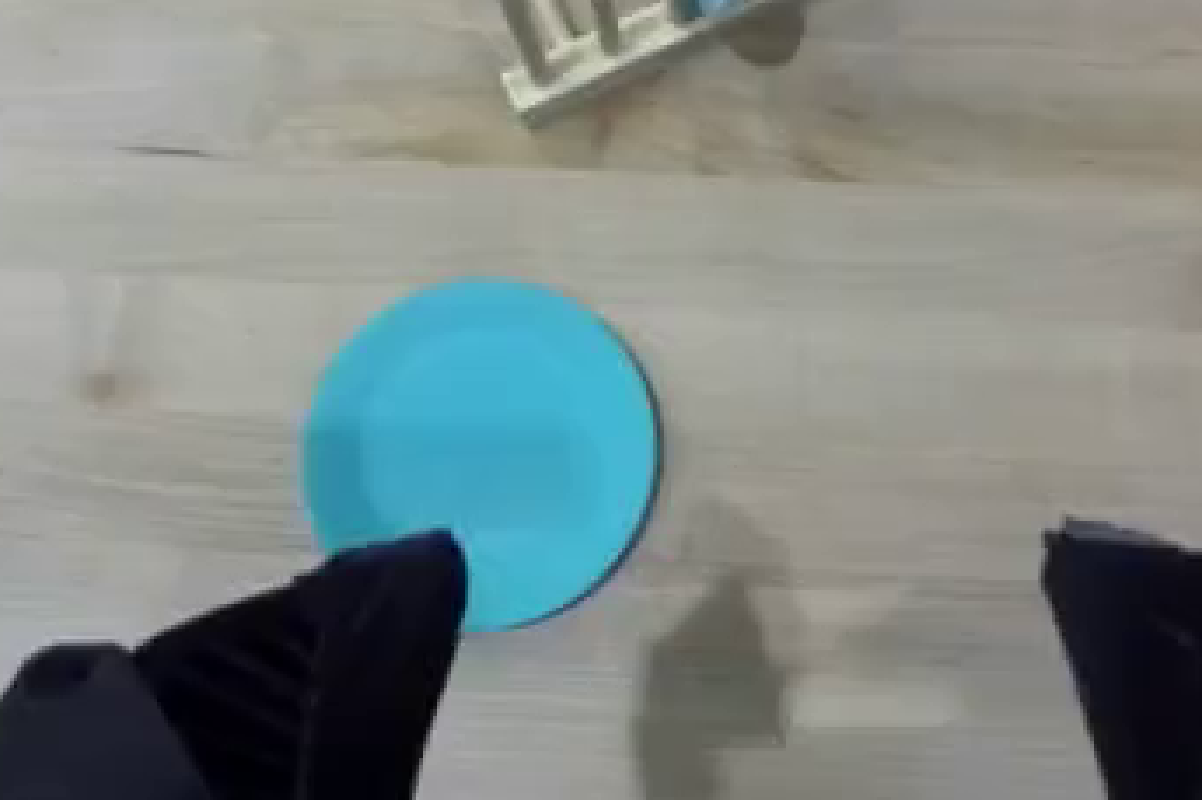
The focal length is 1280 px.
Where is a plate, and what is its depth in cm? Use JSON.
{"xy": [487, 424], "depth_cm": 41.4}
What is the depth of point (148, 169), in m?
0.44
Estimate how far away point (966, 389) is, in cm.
41.5
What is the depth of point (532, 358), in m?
0.42
